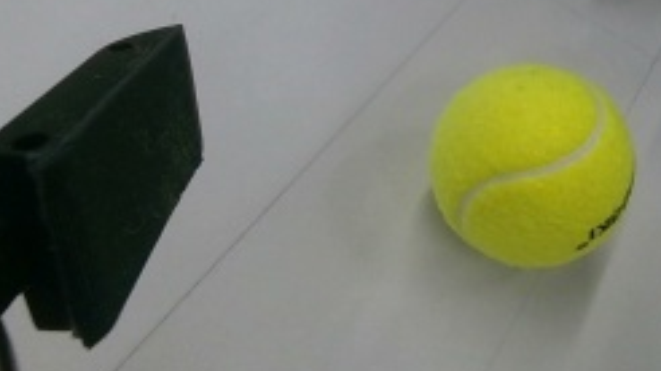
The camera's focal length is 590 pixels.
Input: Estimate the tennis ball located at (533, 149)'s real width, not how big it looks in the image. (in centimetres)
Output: about 6.2 cm
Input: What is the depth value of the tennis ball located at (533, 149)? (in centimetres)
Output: about 16.7 cm
